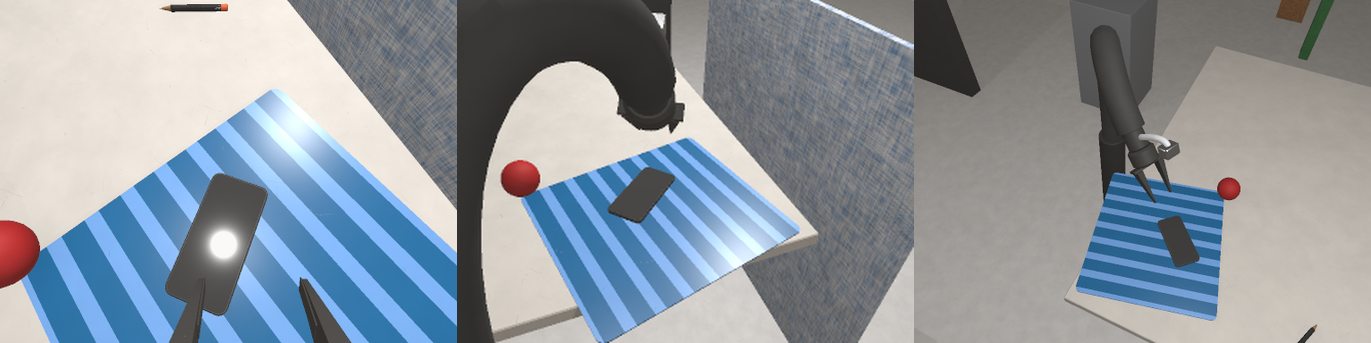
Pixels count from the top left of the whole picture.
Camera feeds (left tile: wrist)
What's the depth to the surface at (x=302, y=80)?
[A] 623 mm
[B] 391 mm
B
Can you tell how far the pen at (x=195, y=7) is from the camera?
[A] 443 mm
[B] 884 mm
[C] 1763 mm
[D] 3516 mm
A
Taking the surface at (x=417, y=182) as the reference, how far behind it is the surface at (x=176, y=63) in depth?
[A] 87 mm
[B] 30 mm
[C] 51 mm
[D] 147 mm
A
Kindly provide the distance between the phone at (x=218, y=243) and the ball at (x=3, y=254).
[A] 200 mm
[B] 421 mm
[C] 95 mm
A
